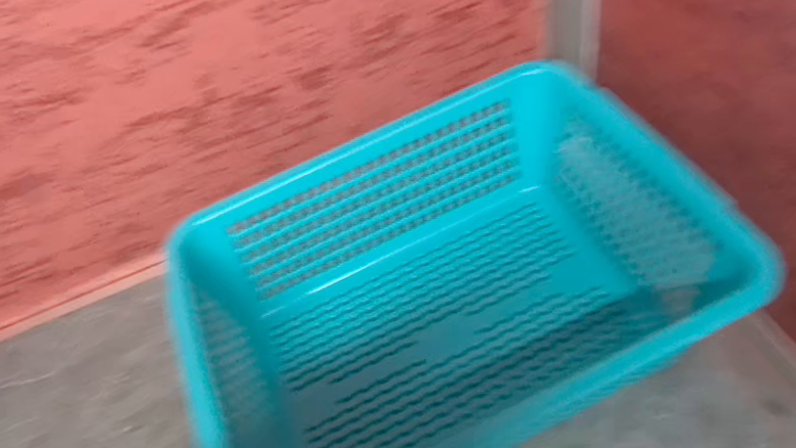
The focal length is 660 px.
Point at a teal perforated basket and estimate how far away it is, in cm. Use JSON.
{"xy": [370, 186], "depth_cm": 54.0}
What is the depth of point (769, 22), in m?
0.42
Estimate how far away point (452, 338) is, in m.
0.52
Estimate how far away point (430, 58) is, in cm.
62.0
